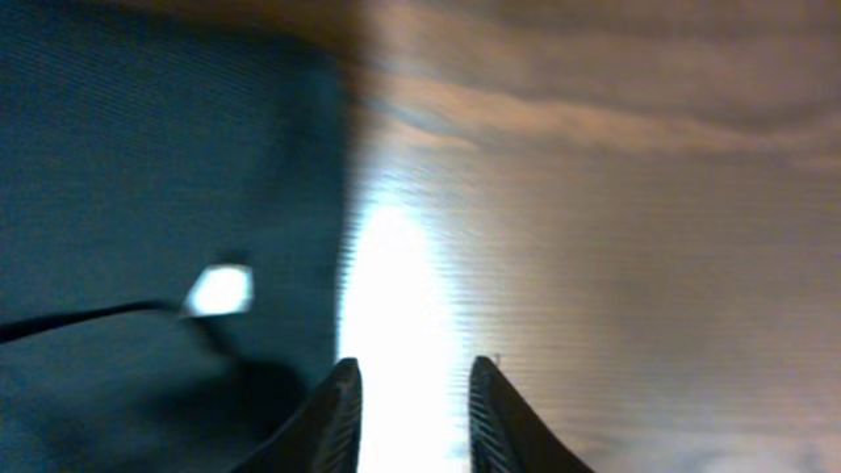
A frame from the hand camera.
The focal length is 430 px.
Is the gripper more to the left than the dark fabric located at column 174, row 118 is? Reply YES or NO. NO
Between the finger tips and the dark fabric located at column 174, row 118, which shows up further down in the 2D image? the finger tips
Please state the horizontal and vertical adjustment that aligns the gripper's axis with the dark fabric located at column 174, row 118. 0.091 m to the left and 0.045 m up
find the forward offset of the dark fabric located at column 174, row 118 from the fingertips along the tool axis about 0.090 m
